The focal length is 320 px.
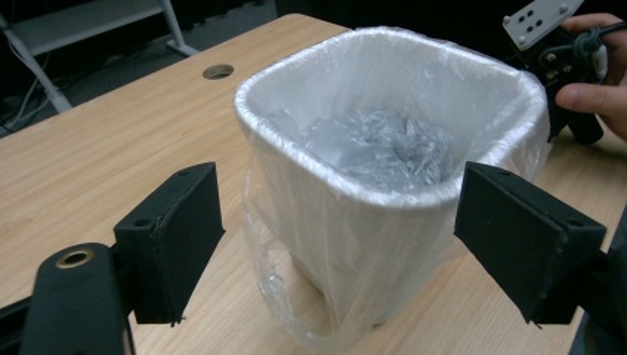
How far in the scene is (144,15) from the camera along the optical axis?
180.6 cm

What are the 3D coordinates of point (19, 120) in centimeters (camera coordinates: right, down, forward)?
(-150.2, -29.3, 162.9)

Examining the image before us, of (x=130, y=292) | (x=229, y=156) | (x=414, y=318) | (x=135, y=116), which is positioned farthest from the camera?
(x=135, y=116)

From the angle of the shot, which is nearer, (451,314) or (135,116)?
(451,314)

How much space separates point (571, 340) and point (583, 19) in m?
0.261

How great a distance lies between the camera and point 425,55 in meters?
0.200

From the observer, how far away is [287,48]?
0.553 metres

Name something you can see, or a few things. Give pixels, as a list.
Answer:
- bag-lined white bin [385,178]

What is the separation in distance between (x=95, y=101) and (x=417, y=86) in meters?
0.471

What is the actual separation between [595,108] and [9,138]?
65.7cm

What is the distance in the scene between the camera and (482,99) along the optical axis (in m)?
0.183

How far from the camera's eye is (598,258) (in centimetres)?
6.5

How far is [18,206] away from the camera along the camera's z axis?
0.333 meters

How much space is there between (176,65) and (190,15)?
1.995m

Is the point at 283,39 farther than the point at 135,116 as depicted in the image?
Yes

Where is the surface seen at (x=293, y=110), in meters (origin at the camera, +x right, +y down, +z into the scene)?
(-0.012, -0.042, 0.199)

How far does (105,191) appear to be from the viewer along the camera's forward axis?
0.341 metres

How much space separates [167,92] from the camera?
0.475 m
